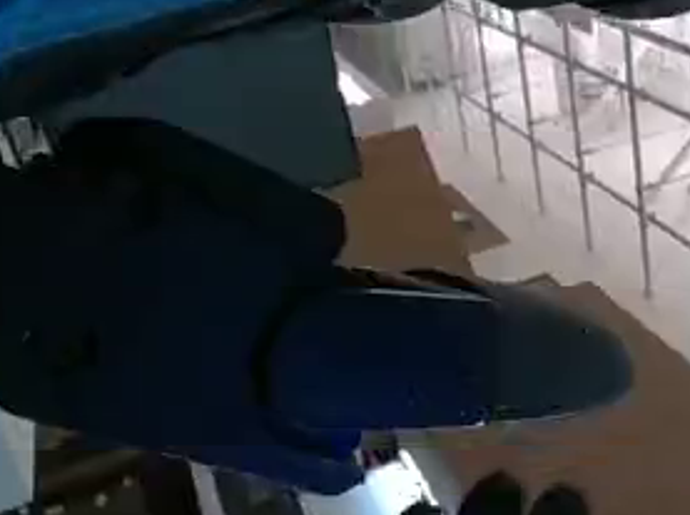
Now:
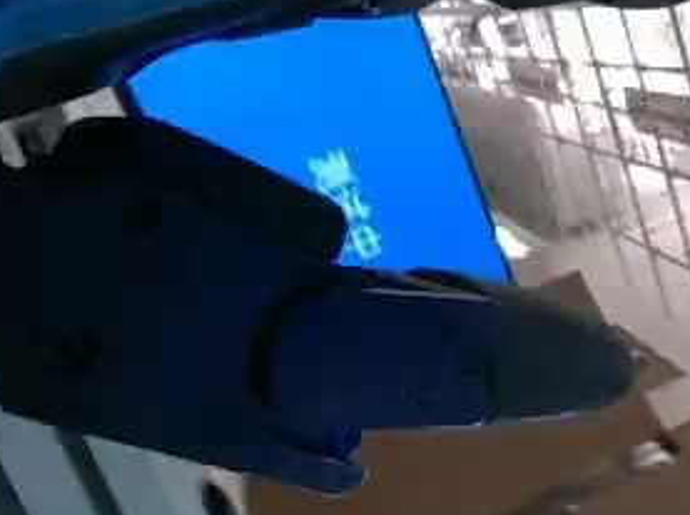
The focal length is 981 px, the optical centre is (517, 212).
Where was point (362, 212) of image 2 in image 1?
hidden
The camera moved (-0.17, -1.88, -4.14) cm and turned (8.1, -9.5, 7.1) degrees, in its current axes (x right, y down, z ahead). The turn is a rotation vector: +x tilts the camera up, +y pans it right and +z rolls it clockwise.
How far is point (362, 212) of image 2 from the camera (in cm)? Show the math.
Same point in image 1: hidden, so can't triangulate
Depth ≈ 108.6 cm
